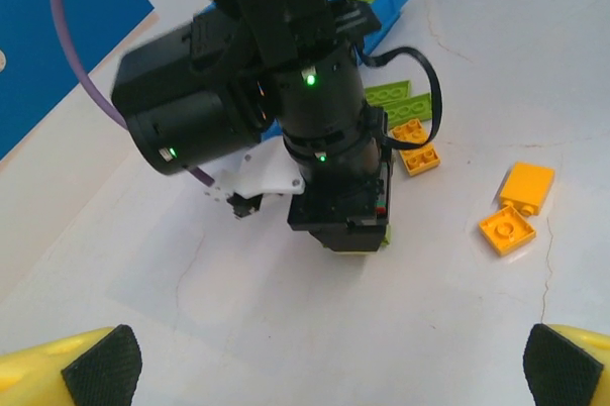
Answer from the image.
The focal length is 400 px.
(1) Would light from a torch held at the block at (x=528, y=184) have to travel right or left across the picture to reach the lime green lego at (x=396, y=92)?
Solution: Left
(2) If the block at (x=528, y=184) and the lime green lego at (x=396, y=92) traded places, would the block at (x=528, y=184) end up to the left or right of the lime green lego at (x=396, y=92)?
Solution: Left
